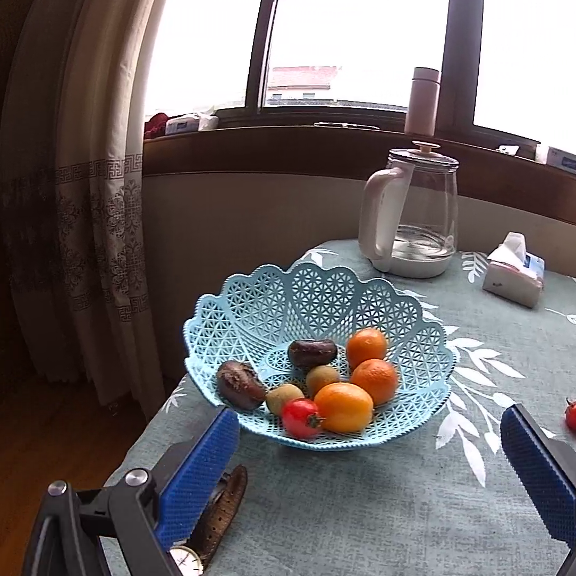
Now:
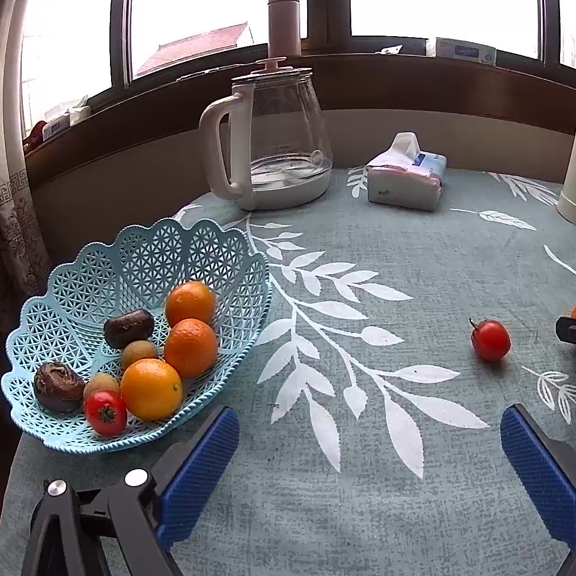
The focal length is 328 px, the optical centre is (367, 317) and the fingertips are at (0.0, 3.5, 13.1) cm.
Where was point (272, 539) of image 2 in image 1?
[444, 527]
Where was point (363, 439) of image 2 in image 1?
[499, 467]
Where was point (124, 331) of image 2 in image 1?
[317, 354]
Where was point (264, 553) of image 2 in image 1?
[438, 537]
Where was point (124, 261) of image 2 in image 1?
[296, 290]
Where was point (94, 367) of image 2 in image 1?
[262, 375]
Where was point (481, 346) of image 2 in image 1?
[573, 419]
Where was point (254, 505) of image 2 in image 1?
[431, 503]
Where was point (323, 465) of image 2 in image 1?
[474, 481]
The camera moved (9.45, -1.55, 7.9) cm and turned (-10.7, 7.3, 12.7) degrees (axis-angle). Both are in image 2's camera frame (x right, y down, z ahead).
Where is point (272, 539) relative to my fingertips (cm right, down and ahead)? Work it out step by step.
Same point in image 1: (444, 527)
Lens distortion: too large to triangulate
Depth by eye ≈ 12.3 cm
Right of the camera ≈ -4.5 cm
Down from the camera ≈ 10.4 cm
From the fingertips = (right, down, depth) - fingertips = (-4.5, 10.4, 12.3) - (0.0, 3.5, 13.1) = (-4.5, 6.9, -0.8) cm
Between the fingers? no
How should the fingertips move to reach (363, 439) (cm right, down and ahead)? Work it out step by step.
Same point in image 1: (499, 467)
Lens distortion: too large to triangulate
Depth by eye ≈ 17.3 cm
Right of the camera ≈ -0.2 cm
Down from the camera ≈ 6.8 cm
From the fingertips = (right, down, depth) - fingertips = (-0.2, 6.8, 17.3) - (0.0, 3.5, 13.1) = (-0.2, 3.3, 4.2) cm
Between the fingers? no
